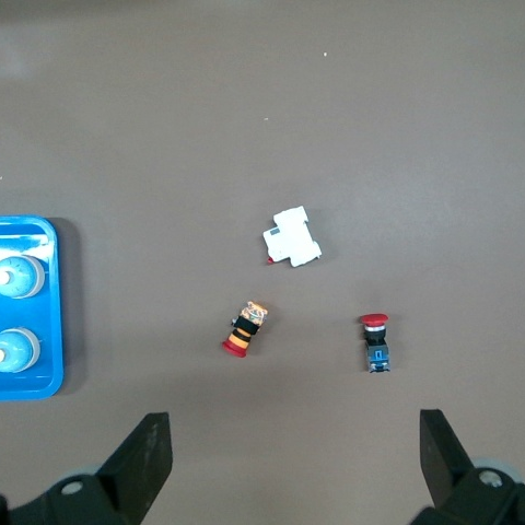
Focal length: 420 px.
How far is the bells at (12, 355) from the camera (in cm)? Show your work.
Actual span ≈ 6.3 cm
Opposite edges: (12, 328), (12, 373)
Span in the image = 373 - 328 = 45 px
Distance = focal length · actual span / span in the image = 420 · 6.3 / 45 = 58.8 cm
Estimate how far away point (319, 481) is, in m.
0.631
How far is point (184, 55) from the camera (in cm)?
61.8
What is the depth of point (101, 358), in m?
0.630
